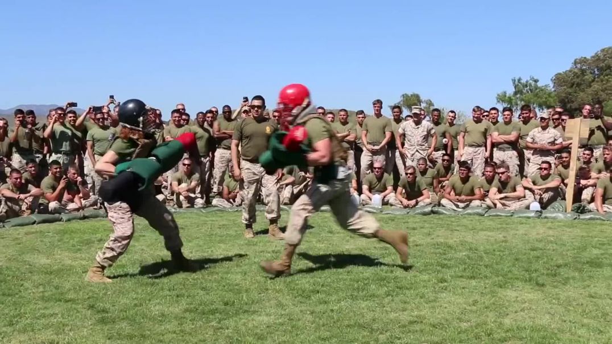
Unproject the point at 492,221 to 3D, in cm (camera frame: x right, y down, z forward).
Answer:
(291, 77, 1052)

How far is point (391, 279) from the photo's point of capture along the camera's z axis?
6520 millimetres

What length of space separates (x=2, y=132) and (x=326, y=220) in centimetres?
667

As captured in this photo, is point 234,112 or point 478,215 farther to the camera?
point 234,112

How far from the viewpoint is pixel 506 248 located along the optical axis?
814 cm

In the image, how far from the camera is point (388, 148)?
14234 mm

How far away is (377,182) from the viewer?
43.5 feet

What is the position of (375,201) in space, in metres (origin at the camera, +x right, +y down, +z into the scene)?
(1.32, 0.57, 12.88)

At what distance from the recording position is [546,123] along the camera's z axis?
42.7 feet

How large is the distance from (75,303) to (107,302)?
0.28 m

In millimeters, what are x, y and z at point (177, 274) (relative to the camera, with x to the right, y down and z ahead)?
(-1343, 1069, 7082)

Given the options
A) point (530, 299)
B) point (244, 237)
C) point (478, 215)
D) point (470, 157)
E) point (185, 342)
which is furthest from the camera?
point (470, 157)

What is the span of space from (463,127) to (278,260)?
7.53 meters

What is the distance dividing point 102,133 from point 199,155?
78.1 inches

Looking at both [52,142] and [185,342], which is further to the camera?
[52,142]

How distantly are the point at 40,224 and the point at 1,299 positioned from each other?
5.22m

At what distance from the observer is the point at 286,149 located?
6.46m

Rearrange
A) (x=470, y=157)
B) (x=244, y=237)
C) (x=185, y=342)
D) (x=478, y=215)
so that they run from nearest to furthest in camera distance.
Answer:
1. (x=185, y=342)
2. (x=244, y=237)
3. (x=478, y=215)
4. (x=470, y=157)

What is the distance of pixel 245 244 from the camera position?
884cm

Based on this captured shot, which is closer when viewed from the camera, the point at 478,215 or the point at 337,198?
the point at 337,198

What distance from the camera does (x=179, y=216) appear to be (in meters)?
11.8

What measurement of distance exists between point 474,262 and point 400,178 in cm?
634

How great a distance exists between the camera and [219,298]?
19.8ft
